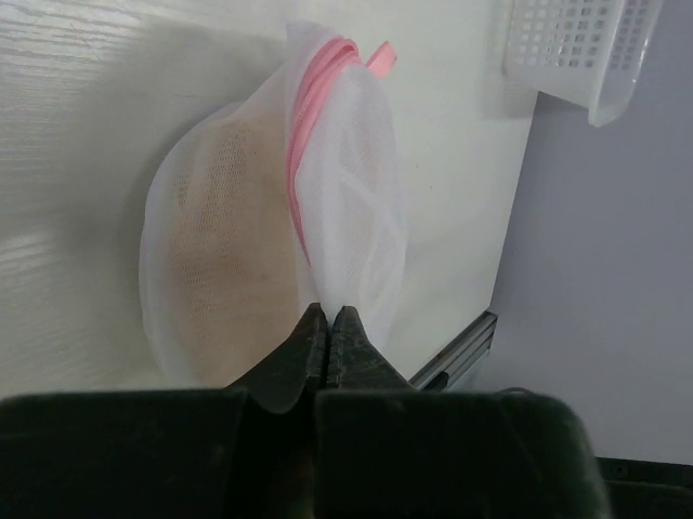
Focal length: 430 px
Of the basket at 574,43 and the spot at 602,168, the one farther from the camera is the spot at 602,168.
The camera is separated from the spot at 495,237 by 0.617 m.
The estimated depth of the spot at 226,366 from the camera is 0.208 m.
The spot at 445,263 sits 0.492 m from the camera.
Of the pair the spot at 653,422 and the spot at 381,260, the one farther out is the spot at 653,422.
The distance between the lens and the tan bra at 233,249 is 0.203 m.
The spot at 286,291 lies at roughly 0.211 m from the camera.
